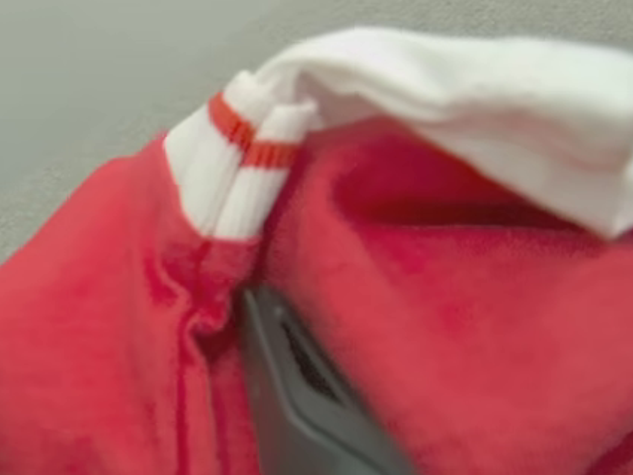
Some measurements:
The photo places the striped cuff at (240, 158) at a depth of 10.2 cm.
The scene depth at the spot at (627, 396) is 9.5 cm.
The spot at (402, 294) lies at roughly 10.2 cm from the camera.
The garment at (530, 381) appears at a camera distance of 9.5 cm.
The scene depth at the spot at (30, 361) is 9.8 cm.
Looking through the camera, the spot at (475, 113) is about 9.6 cm away.
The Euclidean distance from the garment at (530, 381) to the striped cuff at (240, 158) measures 4.4 cm.
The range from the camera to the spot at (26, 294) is 10.7 cm.
